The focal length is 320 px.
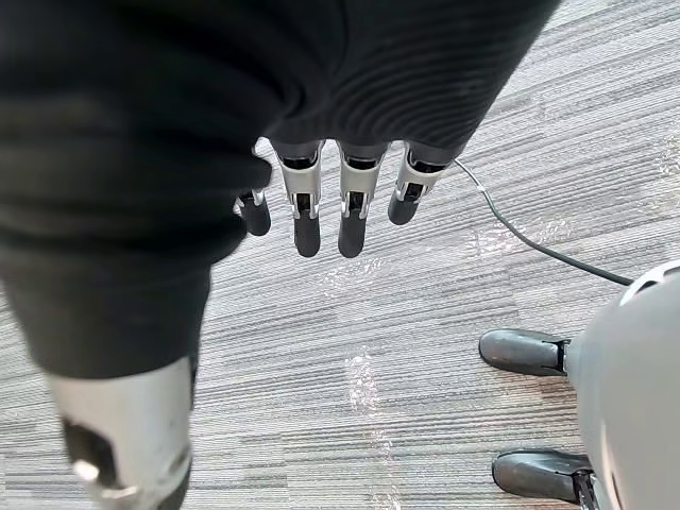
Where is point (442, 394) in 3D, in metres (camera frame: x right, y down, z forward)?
(0.187, 0.216, 0.539)

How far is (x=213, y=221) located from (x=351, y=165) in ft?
0.252

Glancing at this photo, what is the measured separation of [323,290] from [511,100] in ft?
1.626

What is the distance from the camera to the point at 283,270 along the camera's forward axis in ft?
2.242

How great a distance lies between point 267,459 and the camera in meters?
0.641

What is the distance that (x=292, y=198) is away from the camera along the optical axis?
14.1cm

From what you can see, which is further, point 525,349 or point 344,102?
point 525,349

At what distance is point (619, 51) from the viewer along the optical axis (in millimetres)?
536

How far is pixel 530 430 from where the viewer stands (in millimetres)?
487

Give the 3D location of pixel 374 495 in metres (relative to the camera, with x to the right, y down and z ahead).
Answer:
(0.075, 0.399, 0.557)

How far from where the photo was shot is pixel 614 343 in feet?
0.661

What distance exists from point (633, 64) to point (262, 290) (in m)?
0.782

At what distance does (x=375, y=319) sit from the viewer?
597mm

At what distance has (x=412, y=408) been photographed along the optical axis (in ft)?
1.814

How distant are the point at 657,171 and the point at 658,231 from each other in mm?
96

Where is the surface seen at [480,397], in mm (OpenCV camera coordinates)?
(241, 212, 518)

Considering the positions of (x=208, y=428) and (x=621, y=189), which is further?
(x=208, y=428)

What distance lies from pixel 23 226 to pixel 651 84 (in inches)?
31.17

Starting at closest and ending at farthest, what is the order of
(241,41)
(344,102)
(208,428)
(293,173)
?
(241,41) < (344,102) < (293,173) < (208,428)

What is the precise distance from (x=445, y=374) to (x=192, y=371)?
0.552m

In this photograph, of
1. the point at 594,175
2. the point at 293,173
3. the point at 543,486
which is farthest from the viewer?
the point at 594,175

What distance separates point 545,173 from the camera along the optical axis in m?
0.549

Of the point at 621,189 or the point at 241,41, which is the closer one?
the point at 241,41
